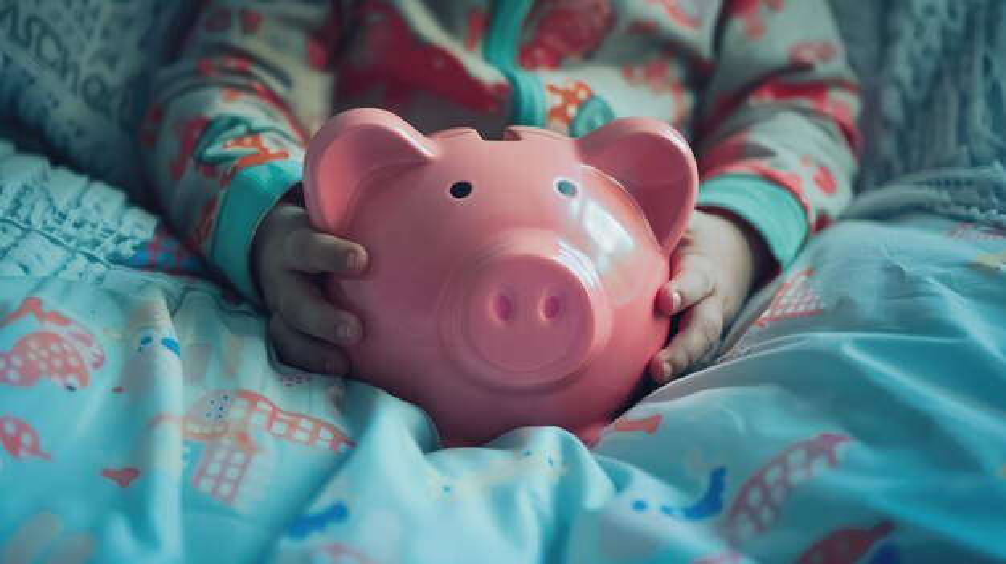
line length the piggy bank ear located at (648, 171) to the pink piggy bank located at (503, 262) (centimetres): 9
the spot at (482, 12)/the pink piggy bank closer to camera: pink piggy bank
lens-to-spot at (667, 187) distance (centimetres): 67
